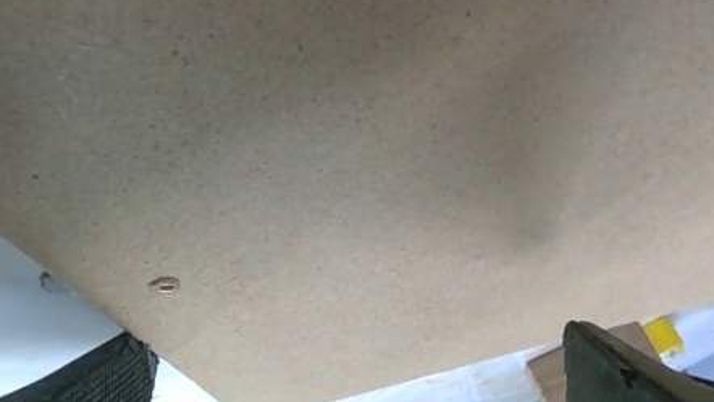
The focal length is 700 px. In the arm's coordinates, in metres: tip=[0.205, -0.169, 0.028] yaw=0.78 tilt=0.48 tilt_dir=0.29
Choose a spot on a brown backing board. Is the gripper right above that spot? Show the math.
Brown backing board: at (461, 102)
Where the gripper would land: (345, 307)
Gap right in the picture ≈ 0.019 m
Gap up in the picture ≈ 0.062 m
Picture right, in the arm's axes = (cos(yaw), sin(yaw)) = (cos(0.78), sin(0.78)) = (0.711, 0.703)
Picture up, in the arm's axes = (-sin(yaw), cos(yaw)) = (-0.703, 0.711)
Move = gap right × picture right + gap up × picture up = 0.019 × (0.711, 0.703) + 0.062 × (-0.703, 0.711) = (-0.030, 0.057) m
Goal = tip + move = (0.205, -0.169) + (-0.030, 0.057) = (0.175, -0.112) m
Distance to move = √((-0.030)² + 0.057²) = 0.064 m
Lined up (within 0.02 m)? 0.064 ≥ 0.02, so no
